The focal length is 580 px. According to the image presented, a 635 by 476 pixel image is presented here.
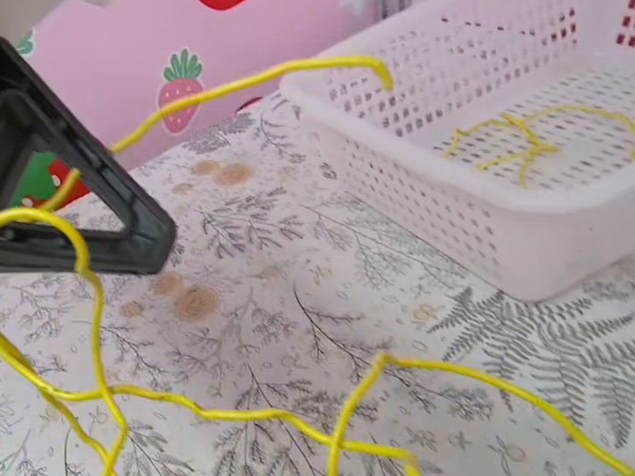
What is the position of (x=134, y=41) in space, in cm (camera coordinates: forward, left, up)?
(66.7, 21.1, 21.8)

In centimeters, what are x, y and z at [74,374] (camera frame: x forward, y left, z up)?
(41.9, 18.4, -10.0)

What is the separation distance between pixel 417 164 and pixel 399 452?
156 mm

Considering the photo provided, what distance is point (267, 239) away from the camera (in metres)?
0.525

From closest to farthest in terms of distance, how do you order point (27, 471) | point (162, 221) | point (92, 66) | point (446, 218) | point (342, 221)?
point (162, 221) < point (27, 471) < point (446, 218) < point (342, 221) < point (92, 66)

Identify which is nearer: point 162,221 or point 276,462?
point 162,221

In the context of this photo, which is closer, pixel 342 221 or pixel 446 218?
pixel 446 218

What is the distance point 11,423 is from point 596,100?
1.787ft

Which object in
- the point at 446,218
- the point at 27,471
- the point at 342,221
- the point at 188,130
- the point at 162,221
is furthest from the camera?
the point at 188,130

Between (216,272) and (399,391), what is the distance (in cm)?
17.7

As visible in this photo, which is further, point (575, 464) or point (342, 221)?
point (342, 221)

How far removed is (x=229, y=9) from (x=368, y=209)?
0.346m

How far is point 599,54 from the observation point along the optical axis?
2.169ft

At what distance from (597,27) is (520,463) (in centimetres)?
44.0

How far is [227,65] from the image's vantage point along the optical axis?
76.9cm

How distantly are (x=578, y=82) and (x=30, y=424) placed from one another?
0.551 metres

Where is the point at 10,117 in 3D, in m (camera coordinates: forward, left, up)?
(0.164, 0.093, 0.036)

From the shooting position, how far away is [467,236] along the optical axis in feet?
1.397

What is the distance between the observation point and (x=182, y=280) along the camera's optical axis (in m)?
0.493

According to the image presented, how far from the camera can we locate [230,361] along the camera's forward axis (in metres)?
0.421

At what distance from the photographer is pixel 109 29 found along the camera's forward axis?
0.640m

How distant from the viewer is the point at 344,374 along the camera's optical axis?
40.6cm

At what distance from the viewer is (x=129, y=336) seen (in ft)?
1.465
